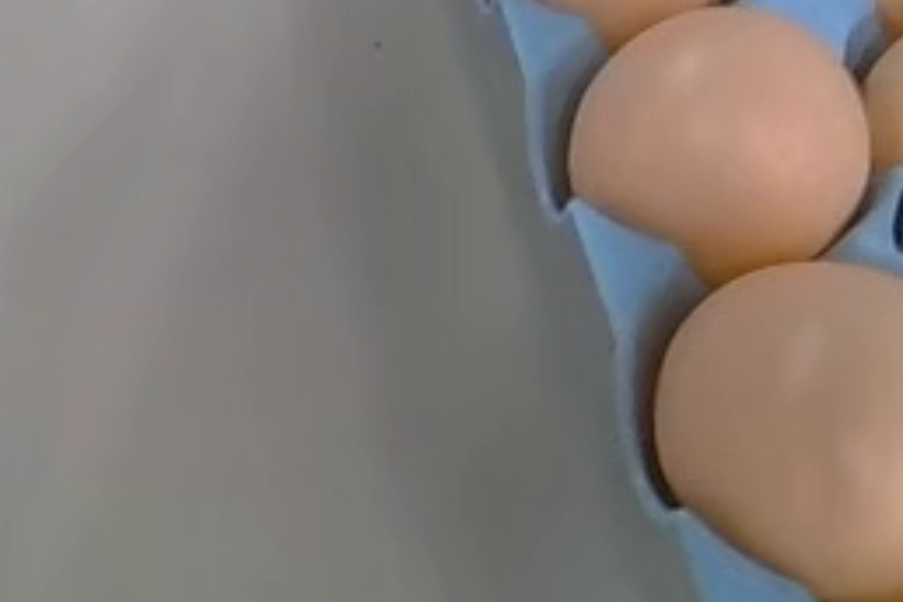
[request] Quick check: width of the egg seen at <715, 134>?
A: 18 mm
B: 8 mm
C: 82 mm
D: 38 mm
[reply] D
